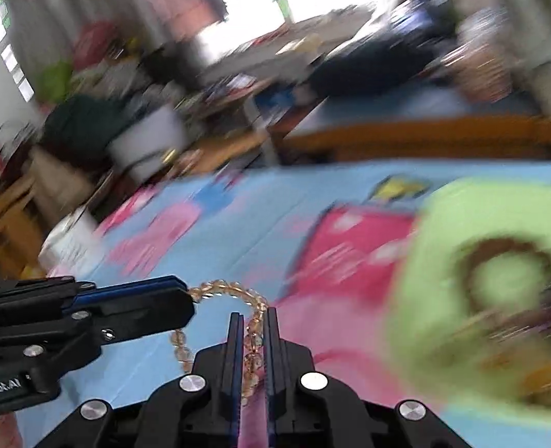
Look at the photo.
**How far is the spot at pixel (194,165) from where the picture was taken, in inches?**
Depth: 60.9 in.

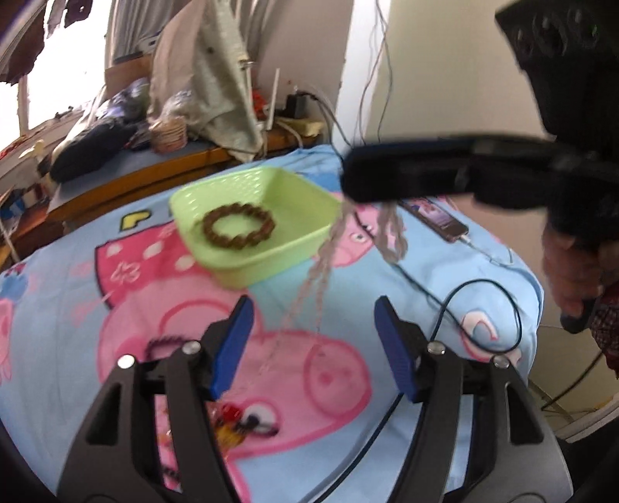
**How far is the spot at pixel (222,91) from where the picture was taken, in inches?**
Depth: 14.9 in.

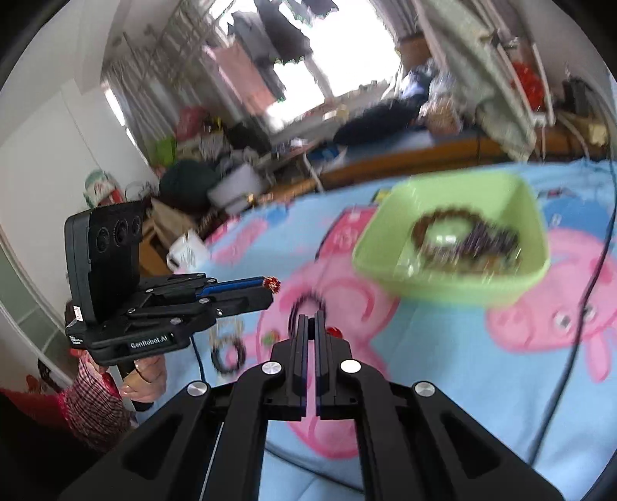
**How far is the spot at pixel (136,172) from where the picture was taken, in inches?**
Depth: 70.8 in.

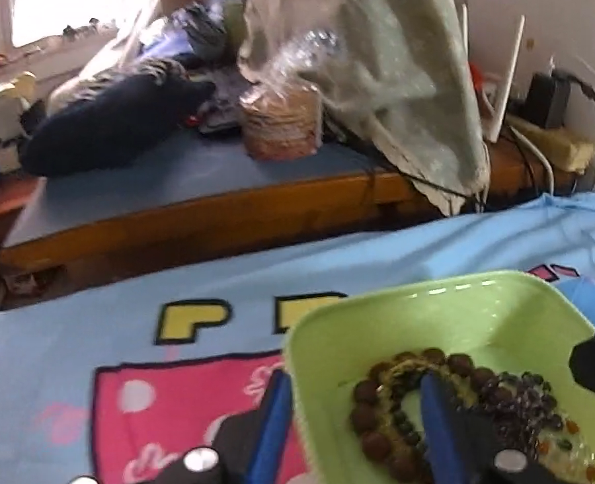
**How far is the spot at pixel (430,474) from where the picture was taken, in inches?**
Depth: 6.5 in.

